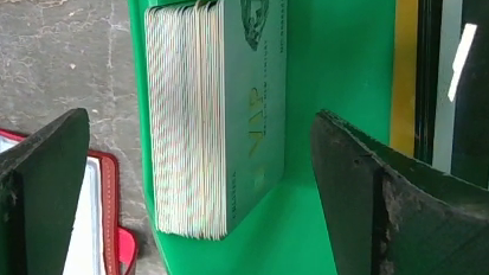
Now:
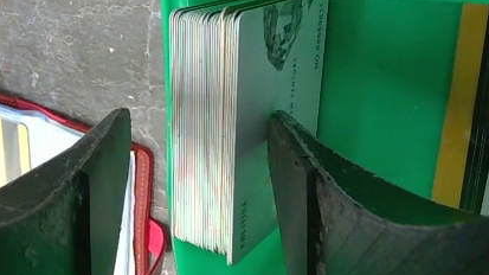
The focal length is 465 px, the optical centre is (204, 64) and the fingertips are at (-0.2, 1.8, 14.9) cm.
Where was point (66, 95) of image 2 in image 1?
[27, 117]
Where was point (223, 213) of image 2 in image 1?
[207, 197]
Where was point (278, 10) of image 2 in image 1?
out of view
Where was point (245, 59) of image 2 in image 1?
[228, 38]
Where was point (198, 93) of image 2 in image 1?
[177, 82]
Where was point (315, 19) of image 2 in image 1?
[278, 7]
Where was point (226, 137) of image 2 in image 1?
[207, 121]
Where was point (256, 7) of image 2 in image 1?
out of view
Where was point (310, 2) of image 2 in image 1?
out of view
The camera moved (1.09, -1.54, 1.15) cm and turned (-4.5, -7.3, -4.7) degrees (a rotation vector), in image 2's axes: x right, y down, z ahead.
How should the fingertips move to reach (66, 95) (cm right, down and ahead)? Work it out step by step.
Same point in image 1: (27, 117)
Lens distortion: small
With the camera's turn undone = (27, 117) rotated by (4.5, 7.3, 4.7) degrees = (91, 67)
Disparity in y = 67 - 95 = -28 px
Pixels from centre = 67 - 64 = 3 px
Depth = (focal length · move down - pixels from centre · move ahead) / disparity = (465 · (-1.54) - 3 · 1.15) / (-28) = (-716.1 - 3.45) / (-28) = -719.55 / (-28) = 25.7 cm
Right of the camera = (x - centre x) · depth / focal length = (66 - 204) · 25.7 / 465 = -7.6 cm
Down from the camera = (y - centre y) · depth / focal length = (95 - 64) · 25.7 / 465 = 1.7 cm
From the fingertips = (right, down, depth) - fingertips = (-7.6, 1.7, 25.7) - (-0.2, 1.8, 14.9) = (-7.4, -0.1, 10.8) cm
Between the fingers? no
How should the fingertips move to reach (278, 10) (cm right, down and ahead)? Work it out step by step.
Same point in image 1: out of view, so can't triangulate
Depth ≈ 13.9 cm
Right of the camera = (x - centre x) · depth / focal length = (278 - 204) · 13.9 / 465 = 2.2 cm
Down from the camera = (y - centre y) · depth / focal length = (10 - 64) · 13.9 / 465 = -1.6 cm
From the fingertips = (right, down, depth) - fingertips = (2.2, -1.6, 13.9) - (-0.2, 1.8, 14.9) = (2.4, -3.4, -1.0) cm
Between the fingers? no
